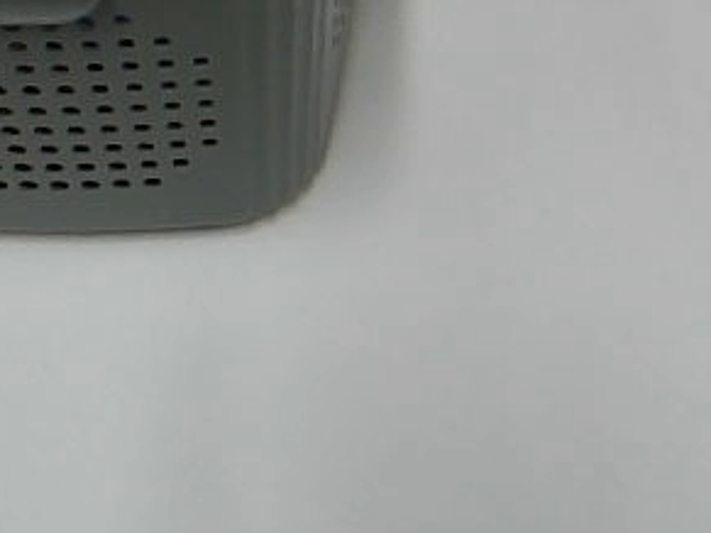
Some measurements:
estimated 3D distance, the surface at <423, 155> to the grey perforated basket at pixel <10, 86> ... 0.165 metres
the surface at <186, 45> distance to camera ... 0.337 metres
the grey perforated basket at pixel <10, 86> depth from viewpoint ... 0.348 metres
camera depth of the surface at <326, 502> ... 0.380 metres
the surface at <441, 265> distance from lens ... 0.427 metres
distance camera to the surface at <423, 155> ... 0.453 metres
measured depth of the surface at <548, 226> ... 0.437 metres
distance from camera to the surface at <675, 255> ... 0.431 metres
